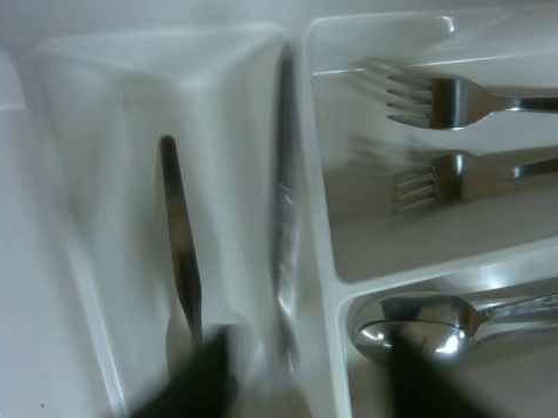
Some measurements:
Along the approach vector, what's the offset from the TCP to the utensil? [inches]
Answer:
approximately 2.9 in
Sideways adjustment for the utensil? [inches]
Answer:
left 2.4 in
